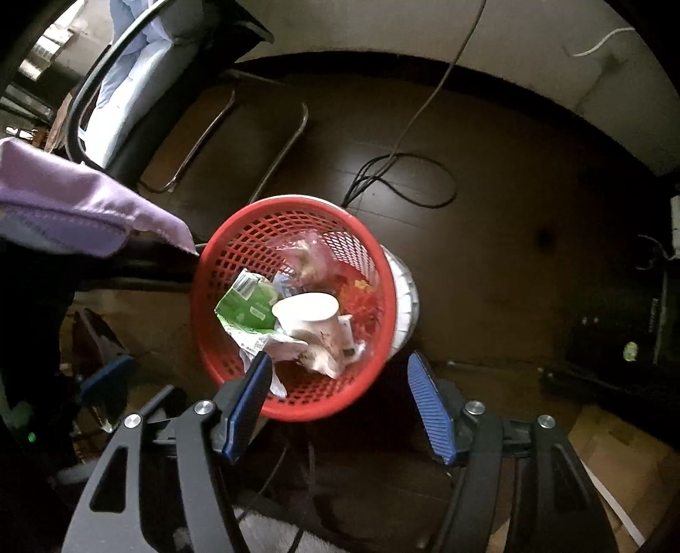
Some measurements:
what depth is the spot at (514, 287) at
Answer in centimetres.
54.5 cm.
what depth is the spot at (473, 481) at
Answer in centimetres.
4.4 cm.
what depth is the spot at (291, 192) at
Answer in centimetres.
70.6 cm.
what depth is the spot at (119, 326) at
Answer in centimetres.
82.5 cm.
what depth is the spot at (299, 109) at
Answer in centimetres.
72.8 cm.
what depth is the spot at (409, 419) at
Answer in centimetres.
56.4 cm.
